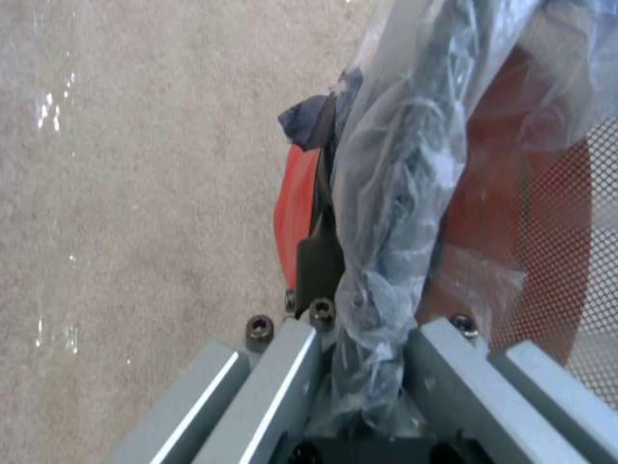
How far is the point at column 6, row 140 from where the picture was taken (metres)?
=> ~0.375 m
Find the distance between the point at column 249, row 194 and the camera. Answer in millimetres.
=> ~459 mm
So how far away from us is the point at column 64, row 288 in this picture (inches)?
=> ~15.2 in
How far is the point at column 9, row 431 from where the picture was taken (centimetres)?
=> ~36.2 cm
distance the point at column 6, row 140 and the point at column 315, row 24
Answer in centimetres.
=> ~42.6 cm
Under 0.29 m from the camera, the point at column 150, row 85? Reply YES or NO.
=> NO
